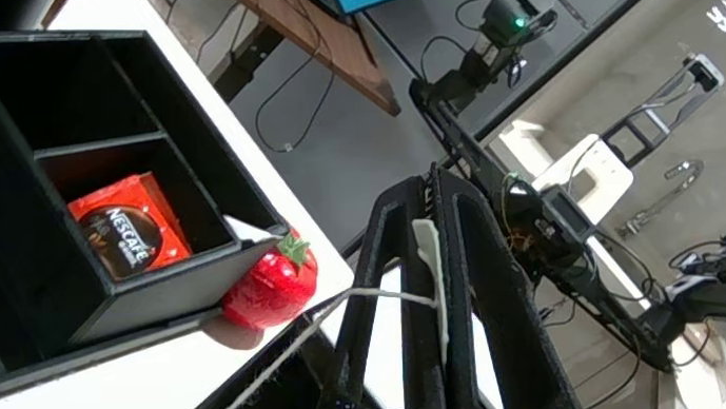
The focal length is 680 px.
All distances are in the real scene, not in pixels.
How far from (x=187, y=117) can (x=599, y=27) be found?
4.520 feet

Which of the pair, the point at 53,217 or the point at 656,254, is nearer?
the point at 53,217

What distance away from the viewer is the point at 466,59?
1415mm

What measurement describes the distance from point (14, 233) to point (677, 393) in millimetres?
1211

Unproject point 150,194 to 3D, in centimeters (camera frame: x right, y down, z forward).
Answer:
(-12.0, -0.5, 38.8)

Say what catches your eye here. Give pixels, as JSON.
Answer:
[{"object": "string", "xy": [243, 398]}]

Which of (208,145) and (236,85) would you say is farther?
(236,85)

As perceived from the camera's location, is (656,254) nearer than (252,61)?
No

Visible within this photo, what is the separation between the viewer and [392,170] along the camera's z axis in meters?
1.761

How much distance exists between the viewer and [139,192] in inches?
15.15

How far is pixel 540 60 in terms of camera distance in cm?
163.0

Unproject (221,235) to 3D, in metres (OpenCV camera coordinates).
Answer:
(-0.077, 0.018, 0.376)

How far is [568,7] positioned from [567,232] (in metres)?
0.636

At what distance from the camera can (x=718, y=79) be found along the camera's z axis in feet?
4.756

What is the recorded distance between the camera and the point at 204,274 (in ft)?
1.208

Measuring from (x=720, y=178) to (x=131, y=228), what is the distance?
1936mm

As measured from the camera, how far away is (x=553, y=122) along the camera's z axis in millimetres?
2077

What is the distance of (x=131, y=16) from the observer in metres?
0.674
